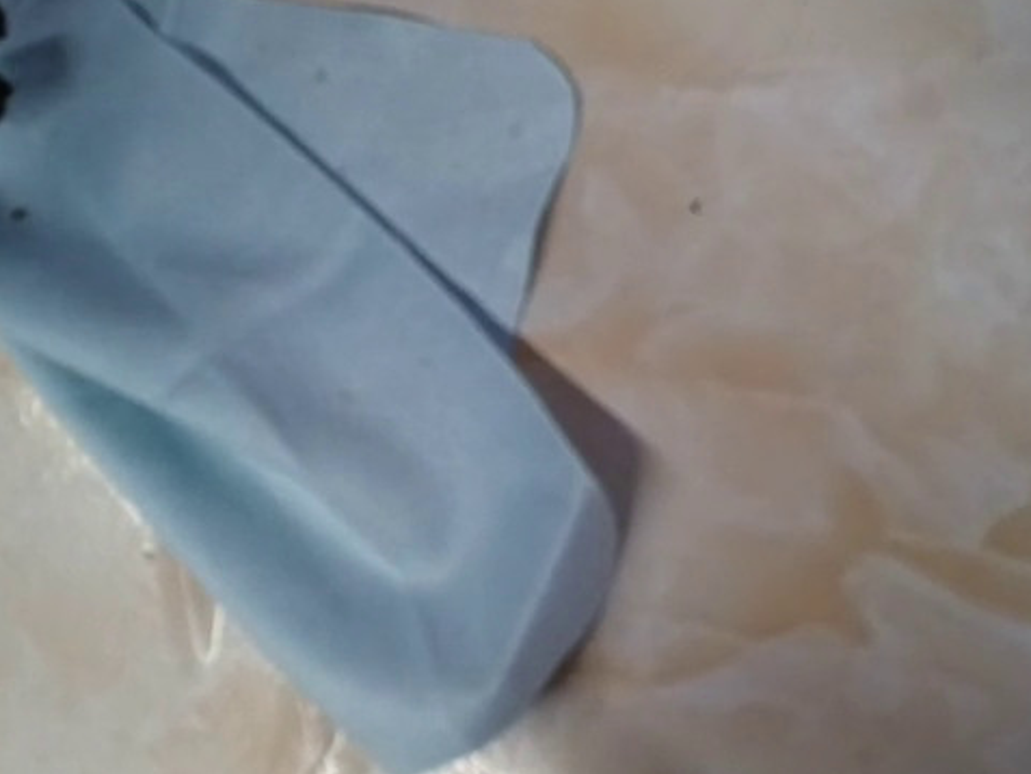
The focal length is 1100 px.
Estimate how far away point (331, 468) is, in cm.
13.9
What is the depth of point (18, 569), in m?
0.154
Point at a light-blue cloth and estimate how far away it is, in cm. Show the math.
Position in the image: (238, 212)
Edges: (104, 466), (510, 43)
Size in the image = sqrt((510 - 104)^2 + (466 - 43)^2) = 586 px
Actual size: about 7.9 cm
Distance = focal length * actual size / size in the image = 1100 * 7.9 / 586 = 14.8 cm
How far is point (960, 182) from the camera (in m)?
0.122
